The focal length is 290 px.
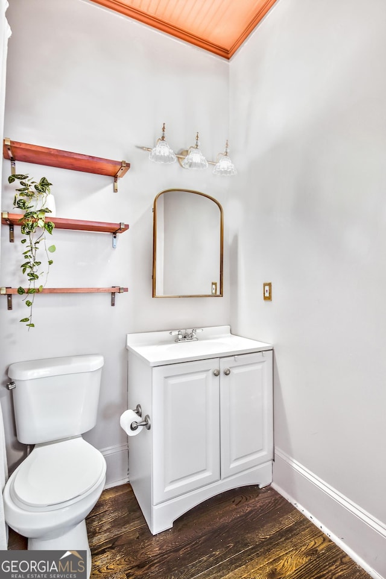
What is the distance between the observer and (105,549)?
1353 mm

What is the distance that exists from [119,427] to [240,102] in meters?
2.43

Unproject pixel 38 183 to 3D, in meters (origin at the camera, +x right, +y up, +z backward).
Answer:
(-0.85, 0.59, -1.61)

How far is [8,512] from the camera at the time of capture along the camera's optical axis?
1.09m

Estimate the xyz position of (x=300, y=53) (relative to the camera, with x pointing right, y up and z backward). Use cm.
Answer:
(61, 133, -164)

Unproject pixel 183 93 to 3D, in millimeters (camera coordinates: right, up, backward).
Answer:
(-72, 1423, -2109)

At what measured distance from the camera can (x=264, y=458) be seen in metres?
1.76

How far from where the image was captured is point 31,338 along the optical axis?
1614 mm

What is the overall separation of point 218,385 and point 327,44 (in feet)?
6.12

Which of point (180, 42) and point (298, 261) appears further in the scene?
point (180, 42)

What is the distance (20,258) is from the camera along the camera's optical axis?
1.59 metres

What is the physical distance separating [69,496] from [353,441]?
124 cm

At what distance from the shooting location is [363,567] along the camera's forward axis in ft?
4.09

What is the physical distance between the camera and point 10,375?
4.83ft

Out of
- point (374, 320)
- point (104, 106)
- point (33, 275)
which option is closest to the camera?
point (374, 320)

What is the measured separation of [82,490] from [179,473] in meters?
0.52

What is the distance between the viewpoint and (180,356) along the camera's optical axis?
4.94 feet

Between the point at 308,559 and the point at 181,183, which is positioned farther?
the point at 181,183

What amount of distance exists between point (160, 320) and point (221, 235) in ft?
2.53

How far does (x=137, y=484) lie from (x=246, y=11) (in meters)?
3.07

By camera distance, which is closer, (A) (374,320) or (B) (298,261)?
(A) (374,320)

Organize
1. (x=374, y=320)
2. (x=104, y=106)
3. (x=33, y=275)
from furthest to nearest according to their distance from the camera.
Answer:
(x=104, y=106), (x=33, y=275), (x=374, y=320)

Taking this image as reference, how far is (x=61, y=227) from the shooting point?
166cm
